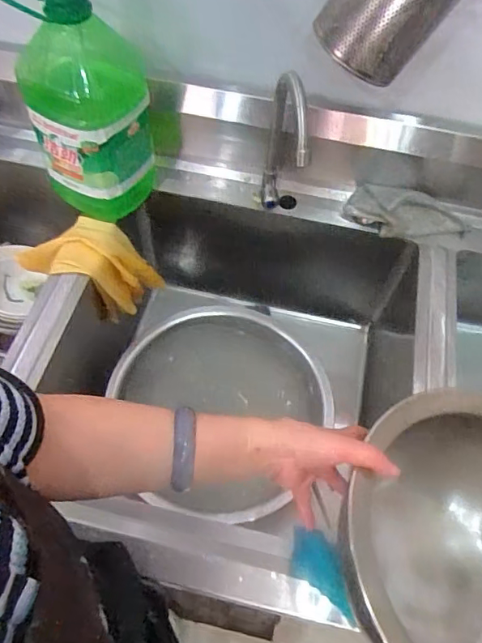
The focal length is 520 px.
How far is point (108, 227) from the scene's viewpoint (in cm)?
85.3

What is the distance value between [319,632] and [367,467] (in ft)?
3.566

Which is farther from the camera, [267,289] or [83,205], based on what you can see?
[267,289]

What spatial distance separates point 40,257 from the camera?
853mm

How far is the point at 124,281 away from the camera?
85.8 cm

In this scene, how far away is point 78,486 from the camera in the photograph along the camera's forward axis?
1.441ft

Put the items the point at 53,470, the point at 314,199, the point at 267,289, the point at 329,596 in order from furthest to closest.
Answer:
the point at 267,289, the point at 314,199, the point at 329,596, the point at 53,470

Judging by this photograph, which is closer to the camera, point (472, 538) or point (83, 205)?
point (472, 538)

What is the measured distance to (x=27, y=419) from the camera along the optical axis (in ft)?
1.305

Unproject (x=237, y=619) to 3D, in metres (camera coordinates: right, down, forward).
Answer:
(-0.008, 0.707, 1.276)

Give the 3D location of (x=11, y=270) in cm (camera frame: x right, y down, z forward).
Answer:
(-44.4, -9.9, 100.3)

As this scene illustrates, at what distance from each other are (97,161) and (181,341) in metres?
0.392

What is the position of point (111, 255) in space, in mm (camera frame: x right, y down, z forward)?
(-210, -108, 835)

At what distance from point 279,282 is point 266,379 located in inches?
9.05

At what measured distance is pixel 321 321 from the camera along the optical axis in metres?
1.110

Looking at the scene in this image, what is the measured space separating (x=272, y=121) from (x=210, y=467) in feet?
1.920

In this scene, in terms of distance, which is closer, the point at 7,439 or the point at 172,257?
the point at 7,439

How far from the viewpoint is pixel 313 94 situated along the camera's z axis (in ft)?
2.738

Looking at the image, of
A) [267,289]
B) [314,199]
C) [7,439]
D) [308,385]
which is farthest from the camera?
[267,289]

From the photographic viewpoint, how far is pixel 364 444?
0.471 meters

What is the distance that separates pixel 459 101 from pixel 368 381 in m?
0.584

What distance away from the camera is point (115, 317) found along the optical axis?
0.932 meters

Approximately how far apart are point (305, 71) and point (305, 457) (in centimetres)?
61.6
